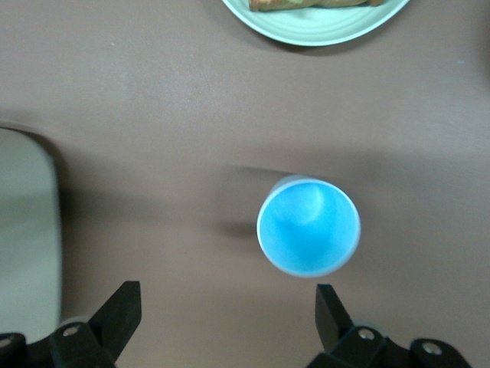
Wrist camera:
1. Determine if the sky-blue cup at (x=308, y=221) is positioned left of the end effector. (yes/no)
No.
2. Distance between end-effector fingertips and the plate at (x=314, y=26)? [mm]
237 millimetres.
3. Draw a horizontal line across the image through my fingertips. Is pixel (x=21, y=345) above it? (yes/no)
No.
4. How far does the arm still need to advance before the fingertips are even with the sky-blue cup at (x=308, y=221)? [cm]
14.0 centimetres.
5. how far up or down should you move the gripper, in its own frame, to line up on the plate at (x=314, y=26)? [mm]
196 millimetres up.
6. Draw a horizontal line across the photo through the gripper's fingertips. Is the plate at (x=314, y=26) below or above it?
Above.
